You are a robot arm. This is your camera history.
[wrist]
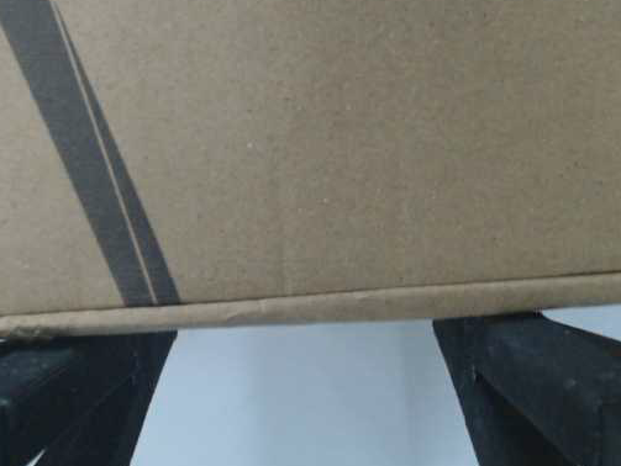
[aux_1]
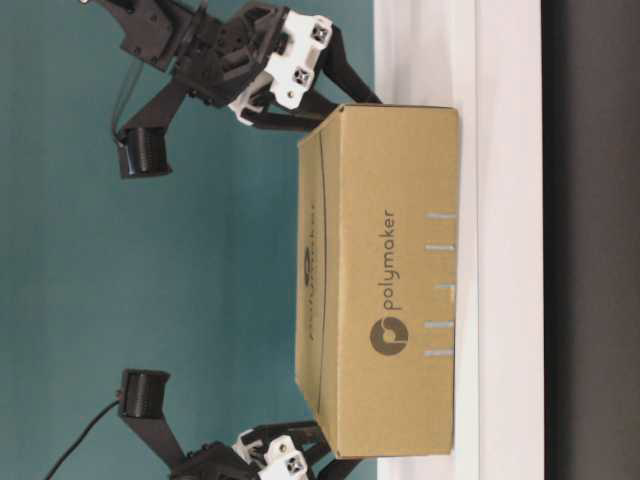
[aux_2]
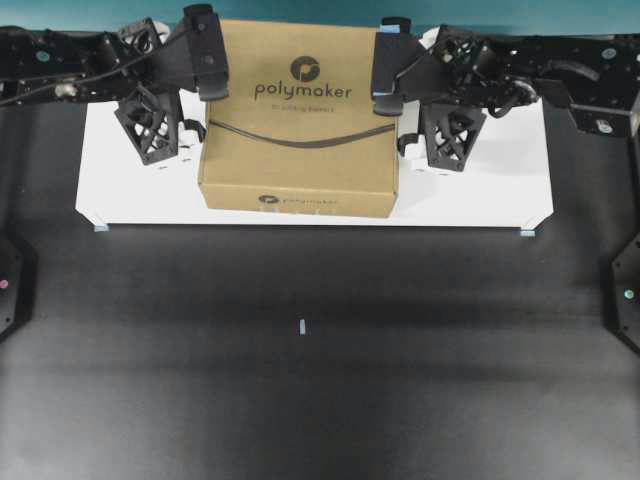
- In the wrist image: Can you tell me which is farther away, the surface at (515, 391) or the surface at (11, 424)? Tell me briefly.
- Farther: the surface at (515, 391)
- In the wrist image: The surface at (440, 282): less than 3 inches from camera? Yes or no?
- No
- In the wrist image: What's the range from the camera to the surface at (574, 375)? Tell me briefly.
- About 3.7 inches.
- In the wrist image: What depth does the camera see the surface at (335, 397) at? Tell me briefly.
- Estimated at 10.3 inches.
